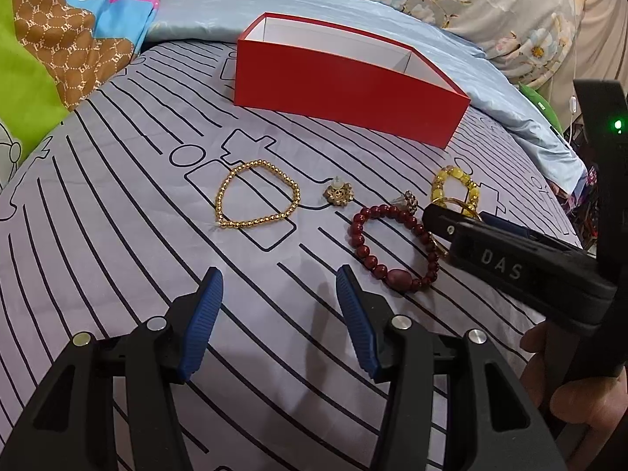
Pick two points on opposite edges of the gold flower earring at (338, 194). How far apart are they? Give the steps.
Actual size: about 1.9 cm
Edges: (331, 204), (348, 182)
Apparent size = sqrt((348 - 331)^2 + (204 - 182)^2) = 28 px
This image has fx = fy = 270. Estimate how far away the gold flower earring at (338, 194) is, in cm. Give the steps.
Depth = focal length * actual size / apparent size = 270 * 1.9 / 28 = 18.3 cm
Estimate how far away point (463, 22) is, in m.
0.790
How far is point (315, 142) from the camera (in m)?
0.213
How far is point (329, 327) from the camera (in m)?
0.120
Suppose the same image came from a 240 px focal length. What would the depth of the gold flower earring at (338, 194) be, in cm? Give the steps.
Depth = focal length * actual size / apparent size = 240 * 1.9 / 28 = 16.3 cm
